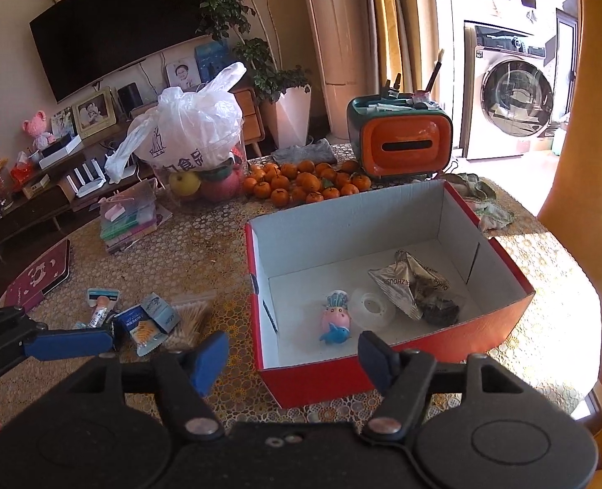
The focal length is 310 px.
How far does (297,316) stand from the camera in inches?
15.68

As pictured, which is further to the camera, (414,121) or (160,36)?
(160,36)

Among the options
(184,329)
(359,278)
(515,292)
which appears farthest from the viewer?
(359,278)

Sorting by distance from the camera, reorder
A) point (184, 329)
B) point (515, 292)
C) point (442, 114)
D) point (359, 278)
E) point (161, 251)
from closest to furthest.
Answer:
point (515, 292)
point (184, 329)
point (359, 278)
point (442, 114)
point (161, 251)

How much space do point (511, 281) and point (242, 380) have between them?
1.081ft

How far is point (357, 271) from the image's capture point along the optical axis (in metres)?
0.437

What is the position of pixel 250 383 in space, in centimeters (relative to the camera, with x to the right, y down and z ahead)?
(-6.0, 16.4, 33.9)

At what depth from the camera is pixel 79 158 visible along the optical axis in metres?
1.623

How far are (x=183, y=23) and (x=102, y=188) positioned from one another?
3.800 ft

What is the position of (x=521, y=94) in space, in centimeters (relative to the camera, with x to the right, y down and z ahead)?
(129.0, -90.9, 131.6)

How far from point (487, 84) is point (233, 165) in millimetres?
1494

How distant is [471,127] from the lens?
1.445 metres

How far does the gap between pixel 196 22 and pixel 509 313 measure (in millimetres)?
1972

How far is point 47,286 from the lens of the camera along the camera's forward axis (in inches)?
20.48

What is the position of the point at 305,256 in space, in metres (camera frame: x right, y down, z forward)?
(0.006, 0.017, 0.441)

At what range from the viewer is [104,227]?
1.900 feet

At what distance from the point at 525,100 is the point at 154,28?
2.233 metres

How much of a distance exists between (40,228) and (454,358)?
264.0cm

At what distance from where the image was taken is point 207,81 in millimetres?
1603

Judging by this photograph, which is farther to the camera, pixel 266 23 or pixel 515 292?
pixel 266 23

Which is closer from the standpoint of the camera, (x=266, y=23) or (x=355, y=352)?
(x=355, y=352)

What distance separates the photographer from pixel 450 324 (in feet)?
1.120

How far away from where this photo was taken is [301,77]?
1536mm
